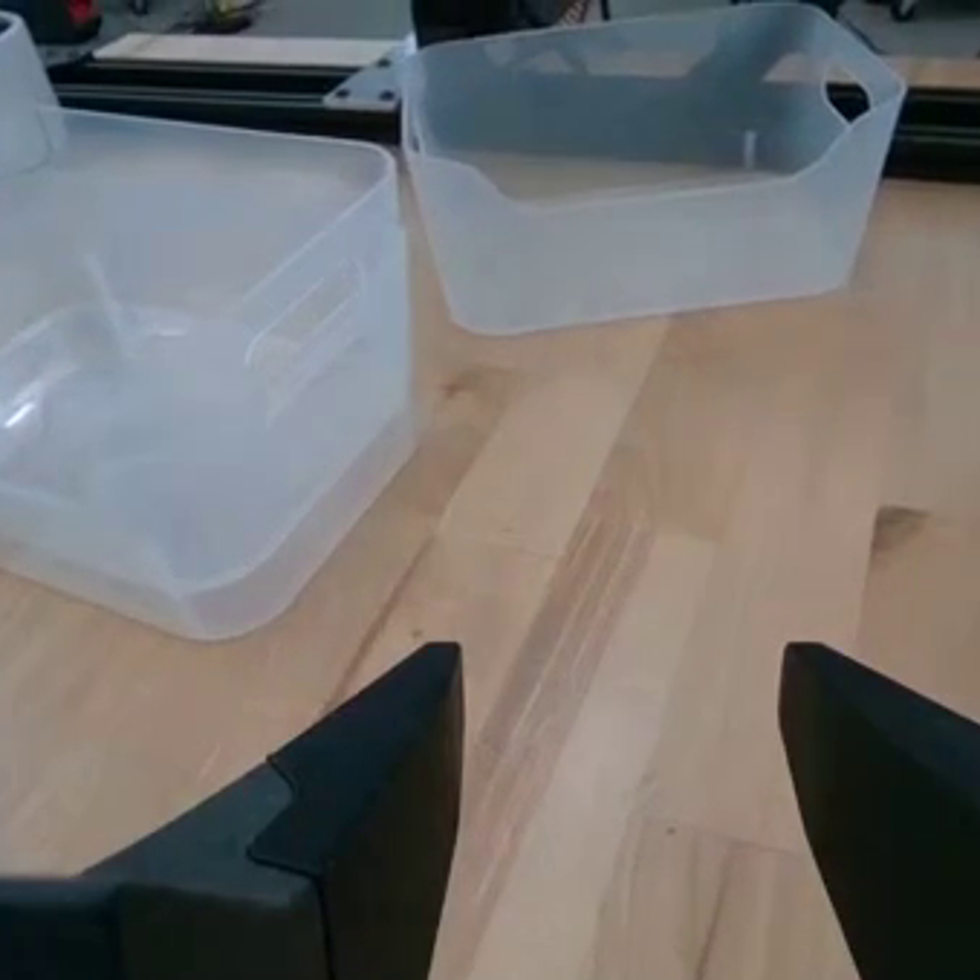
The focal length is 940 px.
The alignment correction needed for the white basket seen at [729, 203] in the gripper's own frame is 0.07 metres to the right and 0.05 metres up.
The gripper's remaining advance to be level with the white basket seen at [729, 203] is 0.29 metres.
